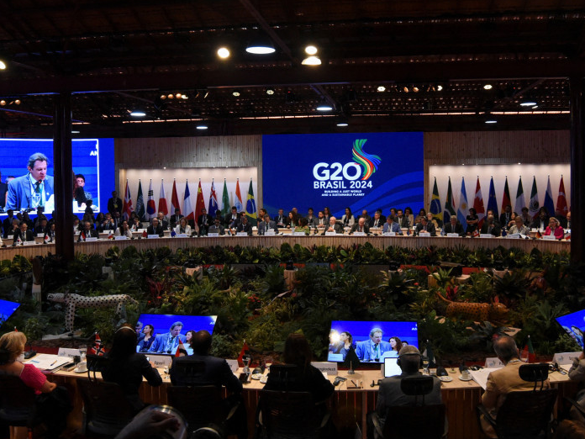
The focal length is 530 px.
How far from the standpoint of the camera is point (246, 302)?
7.83 m

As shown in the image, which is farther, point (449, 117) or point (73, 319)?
point (449, 117)

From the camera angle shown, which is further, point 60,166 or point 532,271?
point 60,166

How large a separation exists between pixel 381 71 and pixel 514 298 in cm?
519

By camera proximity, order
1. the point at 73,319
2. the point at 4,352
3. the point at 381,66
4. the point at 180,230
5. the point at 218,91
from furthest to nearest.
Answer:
the point at 218,91
the point at 180,230
the point at 381,66
the point at 73,319
the point at 4,352

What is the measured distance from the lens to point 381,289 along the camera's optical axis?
8.01 meters

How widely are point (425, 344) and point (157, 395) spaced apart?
9.17 ft

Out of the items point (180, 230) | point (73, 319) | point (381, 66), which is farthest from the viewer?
point (180, 230)

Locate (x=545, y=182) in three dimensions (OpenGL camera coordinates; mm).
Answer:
(9506, 1410, -19319)

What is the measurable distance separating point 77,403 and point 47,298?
450 cm

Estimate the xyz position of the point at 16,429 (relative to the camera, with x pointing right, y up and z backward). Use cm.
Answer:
(-254, -193, -528)

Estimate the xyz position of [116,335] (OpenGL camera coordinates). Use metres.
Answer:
(-1.38, -0.90, -4.39)

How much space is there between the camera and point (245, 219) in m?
15.5

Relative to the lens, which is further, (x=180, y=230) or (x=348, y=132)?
(x=348, y=132)

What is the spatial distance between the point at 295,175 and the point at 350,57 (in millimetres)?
7867

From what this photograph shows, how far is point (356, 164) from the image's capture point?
1921 centimetres

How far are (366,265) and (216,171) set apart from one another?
1129 centimetres

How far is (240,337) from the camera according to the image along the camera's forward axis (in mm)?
7248

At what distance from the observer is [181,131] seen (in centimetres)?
2239

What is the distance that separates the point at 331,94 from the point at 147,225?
707 centimetres

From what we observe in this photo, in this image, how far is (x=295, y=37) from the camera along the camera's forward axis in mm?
10532

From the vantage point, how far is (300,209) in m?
19.9

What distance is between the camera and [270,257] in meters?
13.0
